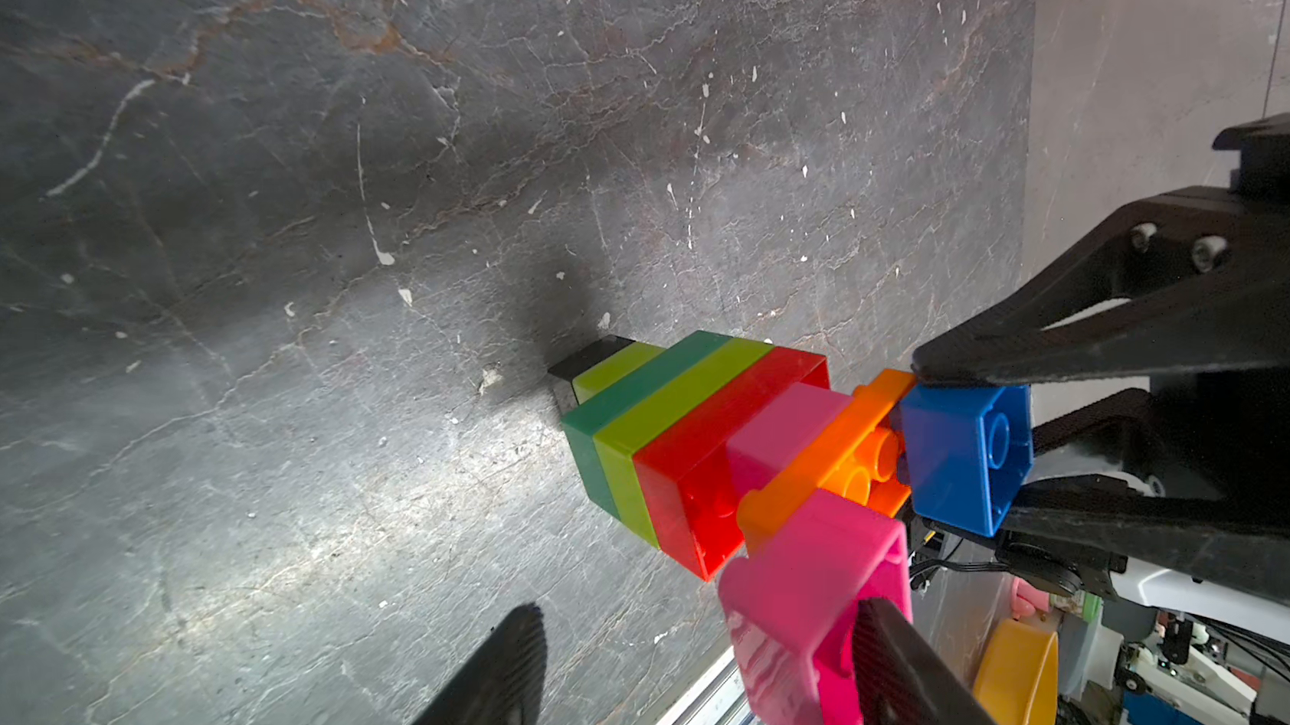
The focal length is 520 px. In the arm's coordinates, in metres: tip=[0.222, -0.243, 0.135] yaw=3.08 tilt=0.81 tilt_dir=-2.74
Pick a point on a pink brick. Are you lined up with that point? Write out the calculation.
Pink brick: at (800, 592)
Going straight down, the gripper lands at: (699, 639)
Gap right in the picture ≈ 0.006 m
Gap up in the picture ≈ 0.014 m
Picture right, in the arm's axes = (cos(yaw), sin(yaw)) = (cos(3.08), sin(3.08)) = (-0.998, 0.062)
Picture up, in the arm's axes = (-sin(yaw), cos(yaw)) = (-0.062, -0.998)
Move = gap right · picture right + gap up · picture up = 0.006 · (-0.998, 0.062) + 0.014 · (-0.062, -0.998) = (-0.007, -0.014) m
Target = tip + move = (0.222, -0.243) + (-0.007, -0.014) = (0.215, -0.257) m
Length of the move = √((-0.007)² + (-0.014)²) = 0.016 m
Lined up (within 0.02 m)? 0.016 < 0.02, so yes
